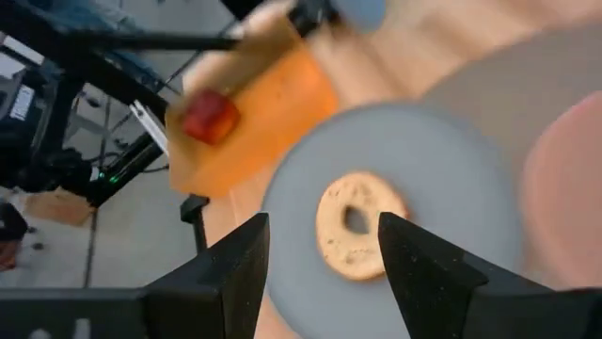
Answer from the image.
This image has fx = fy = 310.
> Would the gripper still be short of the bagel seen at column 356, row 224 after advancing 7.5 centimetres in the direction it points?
Yes
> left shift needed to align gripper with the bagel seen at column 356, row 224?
No
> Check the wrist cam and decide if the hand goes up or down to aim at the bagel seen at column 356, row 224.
Down
